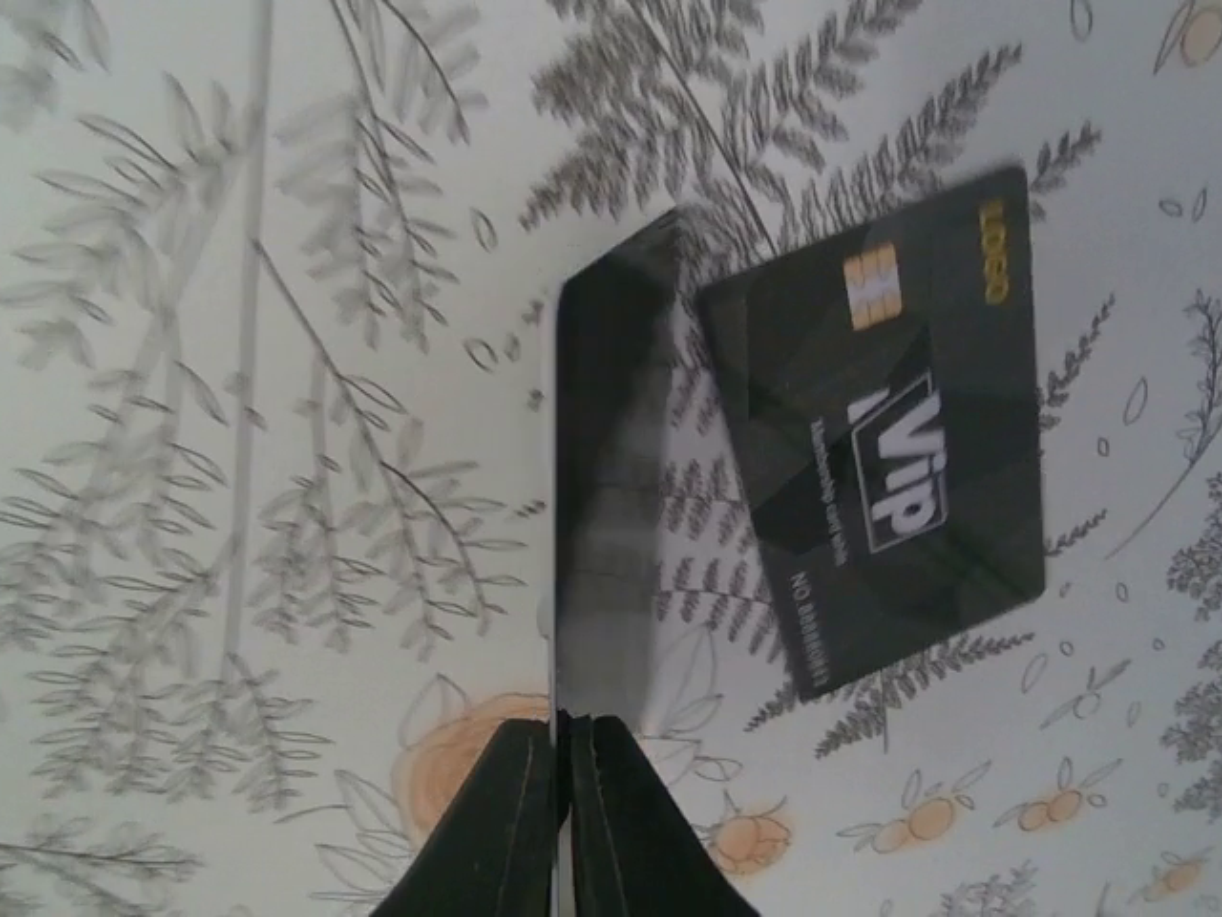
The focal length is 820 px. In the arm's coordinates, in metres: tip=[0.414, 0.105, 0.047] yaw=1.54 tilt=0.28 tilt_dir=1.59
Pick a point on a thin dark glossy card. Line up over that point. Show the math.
Thin dark glossy card: at (611, 516)
Spot straight below the gripper: (504, 582)
Gap right in the image ≈ 0.018 m
Gap up in the image ≈ 0.010 m
Image right, in the arm's axes = (cos(yaw), sin(yaw)) = (cos(1.54), sin(1.54)) = (0.031, 1.000)
Image up, in the arm's axes = (-sin(yaw), cos(yaw)) = (-1.000, 0.031)
Move = gap right × image right + gap up × image up = 0.018 × (0.031, 1.000) + 0.010 × (-1.000, 0.031) = (-0.009, 0.018) m
Goal = tip + move = (0.414, 0.105) + (-0.009, 0.018) = (0.405, 0.123) m
Distance to move = √((-0.009)² + 0.018²) = 0.02012 m
Lined up before moving (within 0.02 m)? 0.02012 ≥ 0.02, so no
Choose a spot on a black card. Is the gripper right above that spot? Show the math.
Black card: at (888, 459)
Spot straight below the gripper: (504, 582)
Gap right in the image ≈ 0.066 m
Gap up in the image ≈ 0.013 m
Image right, in the arm's axes = (cos(yaw), sin(yaw)) = (cos(1.54), sin(1.54)) = (0.031, 1.000)
Image up, in the arm's axes = (-sin(yaw), cos(yaw)) = (-1.000, 0.031)
Move = gap right × image right + gap up × image up = 0.066 × (0.031, 1.000) + 0.013 × (-1.000, 0.031) = (-0.011, 0.066) m
Goal = tip + move = (0.414, 0.105) + (-0.011, 0.066) = (0.403, 0.171) m
Distance to move = √((-0.011)² + 0.066²) = 0.067 m
Lined up (within 0.02 m)? 0.067 ≥ 0.02, so no
